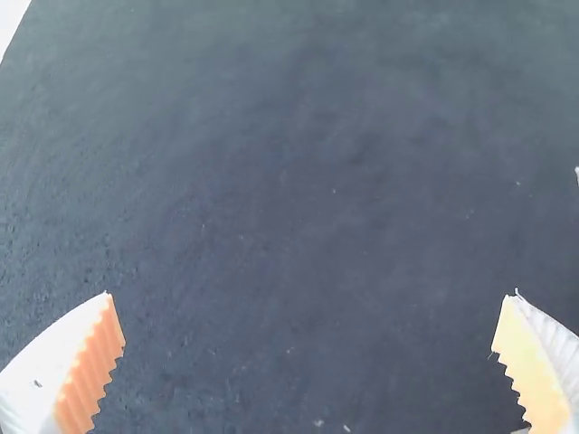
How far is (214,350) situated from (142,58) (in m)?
0.273

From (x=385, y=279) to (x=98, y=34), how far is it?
360 millimetres

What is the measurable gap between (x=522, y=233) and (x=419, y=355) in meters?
0.134

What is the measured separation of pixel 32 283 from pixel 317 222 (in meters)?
0.208

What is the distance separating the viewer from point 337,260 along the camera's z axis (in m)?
0.328

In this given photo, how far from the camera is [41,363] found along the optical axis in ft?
0.312

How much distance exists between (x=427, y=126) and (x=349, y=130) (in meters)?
0.068

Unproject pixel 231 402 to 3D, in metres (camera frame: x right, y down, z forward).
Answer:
(-0.047, 0.104, 0.274)

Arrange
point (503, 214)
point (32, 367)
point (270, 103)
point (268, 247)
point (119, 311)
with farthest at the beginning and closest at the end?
point (270, 103)
point (503, 214)
point (268, 247)
point (119, 311)
point (32, 367)

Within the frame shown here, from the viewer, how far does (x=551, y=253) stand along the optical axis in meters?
0.351

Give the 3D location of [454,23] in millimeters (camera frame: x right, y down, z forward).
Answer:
(156, -221, 484)

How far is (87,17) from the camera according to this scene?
436mm

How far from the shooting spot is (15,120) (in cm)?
36.0

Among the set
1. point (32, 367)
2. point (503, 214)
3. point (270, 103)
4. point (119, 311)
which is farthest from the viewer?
point (270, 103)

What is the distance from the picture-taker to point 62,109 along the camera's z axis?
1.212 ft

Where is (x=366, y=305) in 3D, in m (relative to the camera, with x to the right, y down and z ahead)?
(0.035, 0.051, 0.315)

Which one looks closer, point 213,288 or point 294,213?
point 213,288

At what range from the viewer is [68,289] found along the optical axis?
0.966ft

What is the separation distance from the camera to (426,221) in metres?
0.351

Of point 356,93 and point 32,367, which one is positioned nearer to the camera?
point 32,367

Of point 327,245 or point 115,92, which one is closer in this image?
point 327,245

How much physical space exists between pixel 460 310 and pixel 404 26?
30.0 cm

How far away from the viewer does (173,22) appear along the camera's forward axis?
0.437m
